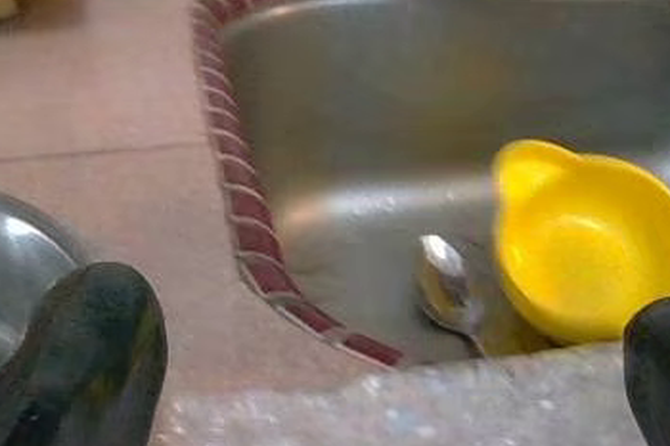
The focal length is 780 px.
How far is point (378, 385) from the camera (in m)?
0.134
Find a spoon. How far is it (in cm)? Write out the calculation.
Location: (446, 295)
Edge pixels: (423, 235), (465, 340)
Size in pixels = √((465 − 423)² + (340 − 235)²) = 113 px
Actual size ≈ 6.6 cm
Depth = focal length × actual size ÷ size in pixels = 780 × 6.6 ÷ 113 = 45.6 cm
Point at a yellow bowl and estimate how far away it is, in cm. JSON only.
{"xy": [596, 238], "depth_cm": 41.2}
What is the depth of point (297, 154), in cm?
45.0
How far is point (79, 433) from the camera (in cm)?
7.4
